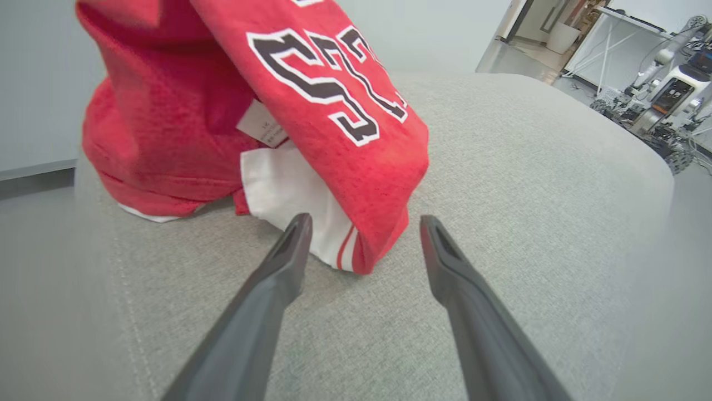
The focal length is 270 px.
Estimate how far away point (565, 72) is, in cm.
282.9
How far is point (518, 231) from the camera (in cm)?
25.5
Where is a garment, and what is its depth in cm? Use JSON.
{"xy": [179, 120], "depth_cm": 14.7}
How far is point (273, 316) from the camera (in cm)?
7.4
